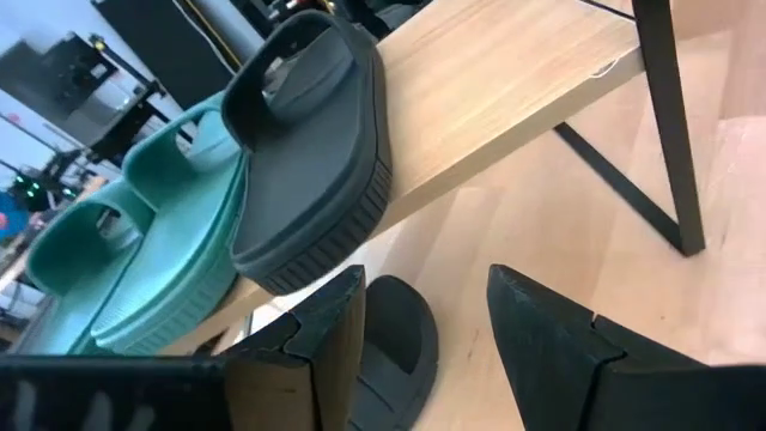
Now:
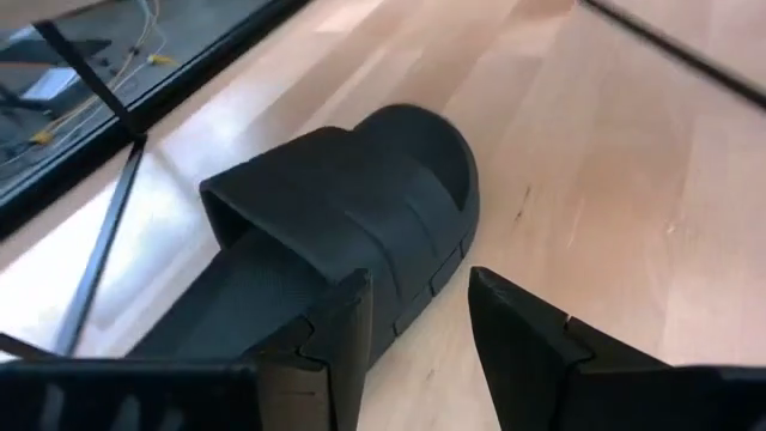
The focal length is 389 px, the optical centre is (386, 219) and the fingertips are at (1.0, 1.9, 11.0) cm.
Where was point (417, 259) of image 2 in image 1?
[377, 419]
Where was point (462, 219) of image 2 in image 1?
[414, 378]
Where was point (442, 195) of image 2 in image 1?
[394, 369]
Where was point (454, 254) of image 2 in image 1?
[414, 401]
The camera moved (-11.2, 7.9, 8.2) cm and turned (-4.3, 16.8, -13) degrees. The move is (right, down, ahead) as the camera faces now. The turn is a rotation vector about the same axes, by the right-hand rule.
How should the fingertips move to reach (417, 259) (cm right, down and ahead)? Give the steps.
In image 1: (377, 419)
Lens distortion: small
Without the rotation = (377, 419) rotated by (4.3, -16.8, 13) degrees = (218, 375)
Shift in x = 218 - 417 = -199 px
Pixels from centre = 218 - 386 = -168 px
Depth = (focal length × move right - pixels from centre × move ahead) / shift = (389 × (-11.2) - (-168) × 8.2) / (-199) = (-4356.8 - (-1377.6)) / (-199) = -2979.2 / (-199) = 15.0 cm
Right of the camera = (x - centre x) × depth / focal length = (417 - 386) × 15.0 / 389 = 1.2 cm
Down from the camera = (y - centre y) × depth / focal length = (259 - 219) × 15.0 / 389 = 1.5 cm
Offset = (right, down, depth) - fingertips = (1.2, 1.5, 15.0) - (1.0, 1.9, 11.0) = (0.2, -0.4, 4.0) cm
Is that point where the fingertips would close? no
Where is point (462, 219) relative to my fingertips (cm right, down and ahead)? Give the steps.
In image 1: (414, 378)
Lens distortion: small
Without the rotation = (414, 378) rotated by (4.3, -16.8, 13) degrees = (266, 339)
Shift in x = 266 - 462 = -196 px
Pixels from centre = 266 - 386 = -120 px
Depth = (focal length × move right - pixels from centre × move ahead) / shift = (389 × (-11.2) - (-120) × 8.2) / (-196) = (-4356.8 - (-984)) / (-196) = -3372.8 / (-196) = 17.2 cm
Right of the camera = (x - centre x) × depth / focal length = (462 - 386) × 17.2 / 389 = 3.4 cm
Down from the camera = (y - centre y) × depth / focal length = (219 - 219) × 17.2 / 389 = 0.0 cm
Offset = (right, down, depth) - fingertips = (3.4, 0.0, 17.2) - (1.0, 1.9, 11.0) = (2.4, -1.9, 6.2) cm
Is that point where the fingertips would close? no
